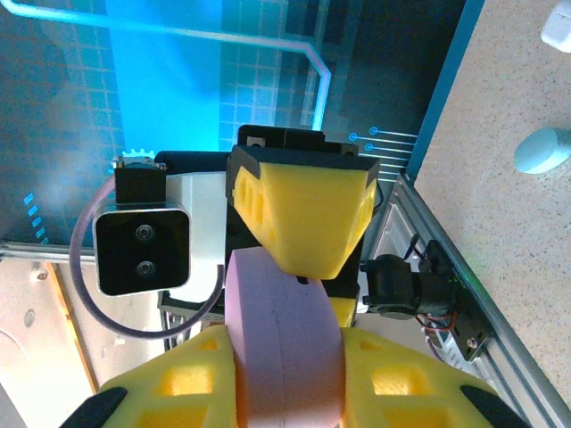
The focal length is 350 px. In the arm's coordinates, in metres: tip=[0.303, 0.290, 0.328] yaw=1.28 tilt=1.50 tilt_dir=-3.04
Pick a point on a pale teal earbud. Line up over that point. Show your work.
Pale teal earbud: at (541, 151)
Spot straight below the gripper: right of the picture
Offset right in the picture ≈ -0.095 m
Offset up in the picture ≈ 0.263 m
Picture right, in the arm's axes = (cos(yaw), sin(yaw)) = (cos(1.28), sin(1.28)) = (0.287, 0.958)
Picture up, in the arm's axes = (-sin(yaw), cos(yaw)) = (-0.958, 0.287)
Move = offset right × picture right + offset up × picture up = -0.095 × (0.287, 0.958) + 0.263 × (-0.958, 0.287) = (-0.279, -0.016) m
New position = tip + move = (0.303, 0.290) + (-0.279, -0.016) = (0.024, 0.274) m
Distance to move = √((-0.279)² + (-0.016)²) = 0.279 m
Lined up before the move (within 0.02 m)? 0.279 ≥ 0.02, so no
